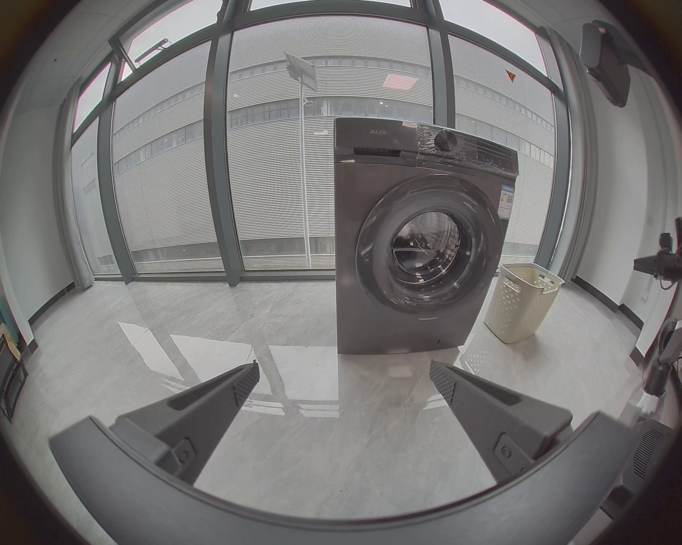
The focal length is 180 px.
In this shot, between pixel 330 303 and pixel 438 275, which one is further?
pixel 330 303

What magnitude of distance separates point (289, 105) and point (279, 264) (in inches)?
44.00

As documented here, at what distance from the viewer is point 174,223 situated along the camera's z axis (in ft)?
3.81

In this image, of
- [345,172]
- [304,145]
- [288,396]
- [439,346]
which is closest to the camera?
[345,172]

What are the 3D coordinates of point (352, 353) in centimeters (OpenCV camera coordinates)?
(5.0, 34.2, 73.0)

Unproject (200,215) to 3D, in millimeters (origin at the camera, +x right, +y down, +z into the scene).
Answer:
(-1058, -430, 1151)

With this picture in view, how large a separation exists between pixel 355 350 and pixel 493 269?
2.024ft

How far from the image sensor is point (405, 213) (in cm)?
47.7

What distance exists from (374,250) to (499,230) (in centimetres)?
43.8

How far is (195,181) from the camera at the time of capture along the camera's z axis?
103.0 centimetres

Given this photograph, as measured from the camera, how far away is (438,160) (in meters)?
0.40

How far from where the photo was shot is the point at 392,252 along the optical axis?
0.56m

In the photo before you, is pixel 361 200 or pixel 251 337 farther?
pixel 251 337

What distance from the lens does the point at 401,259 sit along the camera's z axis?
1.930 feet

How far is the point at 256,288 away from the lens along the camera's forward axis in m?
1.25

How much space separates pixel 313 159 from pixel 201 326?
1198 millimetres

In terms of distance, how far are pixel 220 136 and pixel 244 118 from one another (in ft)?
0.64

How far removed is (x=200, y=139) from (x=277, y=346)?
4.666 feet

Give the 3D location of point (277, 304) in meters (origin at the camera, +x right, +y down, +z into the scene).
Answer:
(-0.385, 0.198, 1.084)

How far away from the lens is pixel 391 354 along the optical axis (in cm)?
74.1

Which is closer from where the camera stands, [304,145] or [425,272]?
[425,272]

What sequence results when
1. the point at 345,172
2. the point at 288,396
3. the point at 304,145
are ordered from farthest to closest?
the point at 304,145 > the point at 288,396 > the point at 345,172

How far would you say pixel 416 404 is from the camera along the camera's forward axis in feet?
1.74
